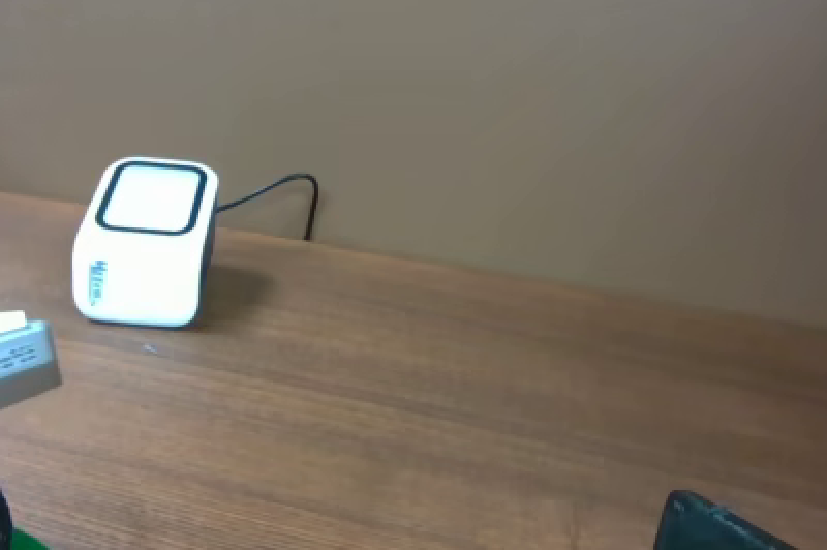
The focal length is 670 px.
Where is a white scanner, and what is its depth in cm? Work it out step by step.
Location: (143, 245)
Endpoints: (77, 234), (212, 248)
Size in pixels = sqrt((212 - 77)**2 + (248 - 234)**2) = 136 px
Physical size ~ 9.5 cm
Distance from the camera = focal length * physical size / size in pixels = 670 * 9.5 / 136 = 46.8 cm
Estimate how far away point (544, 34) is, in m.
0.529
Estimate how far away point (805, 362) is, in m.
0.526
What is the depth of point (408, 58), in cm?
55.6
